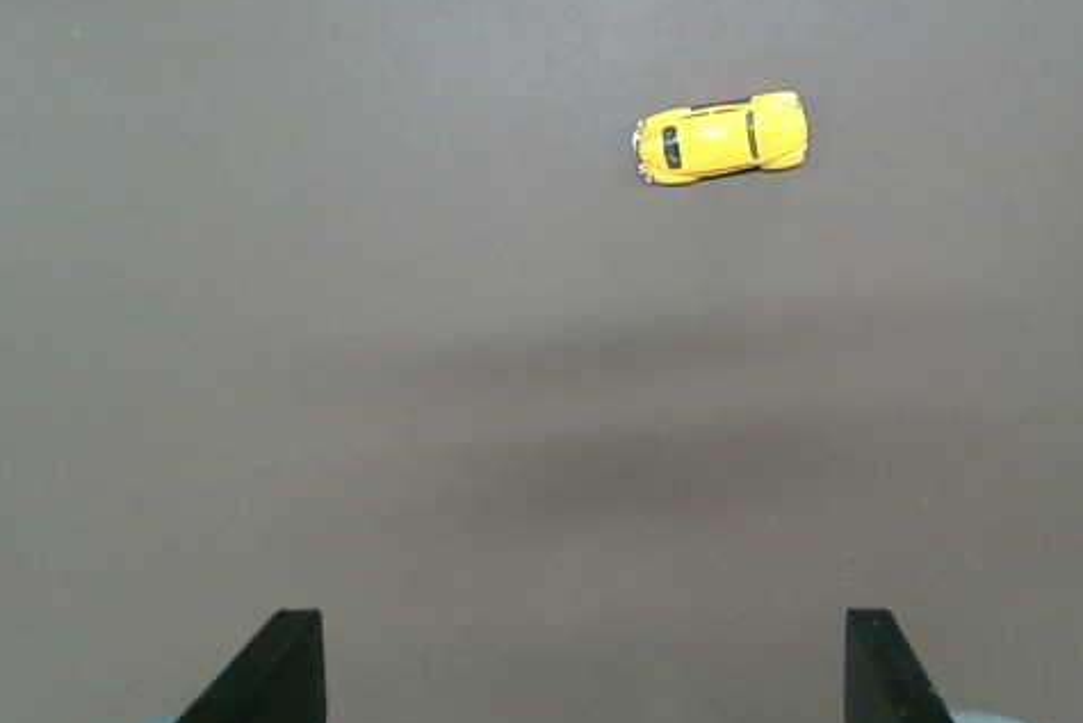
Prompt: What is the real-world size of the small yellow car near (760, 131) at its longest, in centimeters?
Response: 10.8 centimeters

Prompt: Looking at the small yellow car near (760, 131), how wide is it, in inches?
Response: 1.8 inches

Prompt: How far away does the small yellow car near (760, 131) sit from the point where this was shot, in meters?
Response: 0.549 meters

